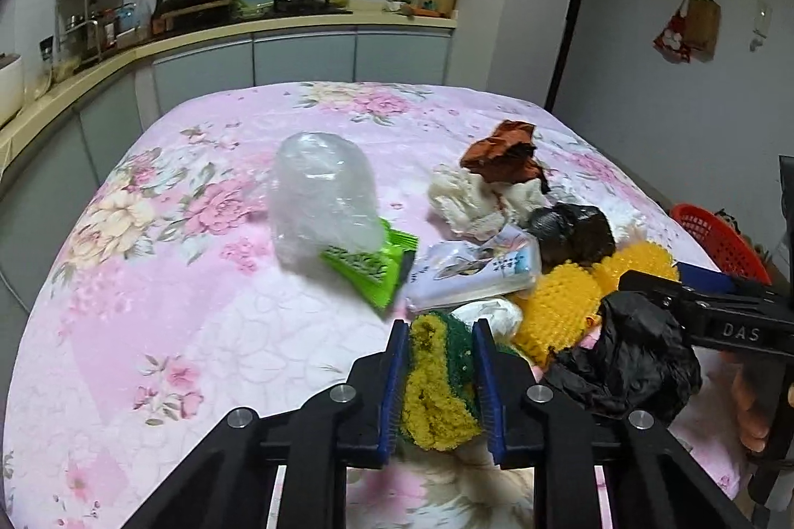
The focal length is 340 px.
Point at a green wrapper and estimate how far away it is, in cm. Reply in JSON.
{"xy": [372, 269], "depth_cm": 18.6}
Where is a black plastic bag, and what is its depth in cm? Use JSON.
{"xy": [629, 362], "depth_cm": 12.5}
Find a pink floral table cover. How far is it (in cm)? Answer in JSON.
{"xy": [164, 323], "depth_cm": 15.0}
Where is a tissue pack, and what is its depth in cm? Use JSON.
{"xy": [481, 269], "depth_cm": 16.7}
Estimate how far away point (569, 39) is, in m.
2.04
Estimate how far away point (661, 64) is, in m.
1.54
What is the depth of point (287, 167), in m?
0.17
